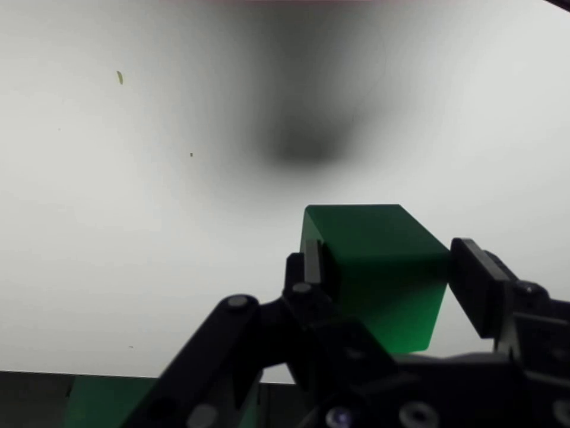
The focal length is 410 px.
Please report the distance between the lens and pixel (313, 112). 0.342 m
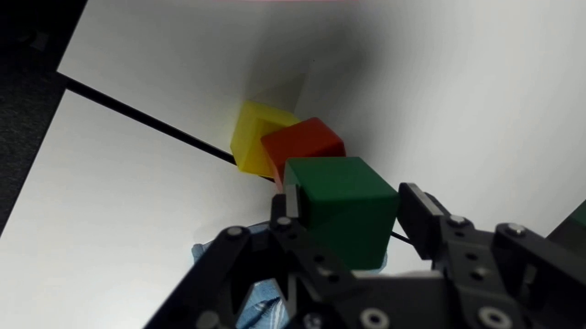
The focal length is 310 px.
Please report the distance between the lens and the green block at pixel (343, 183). 0.167 m
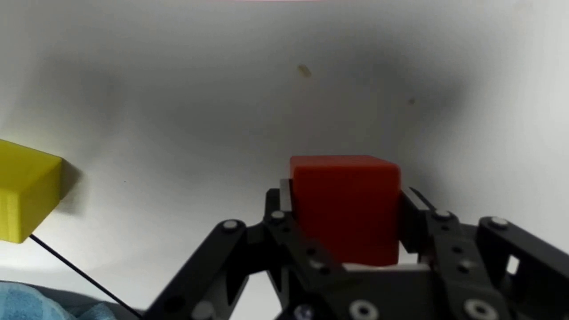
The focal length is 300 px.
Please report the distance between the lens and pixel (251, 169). 0.259 m
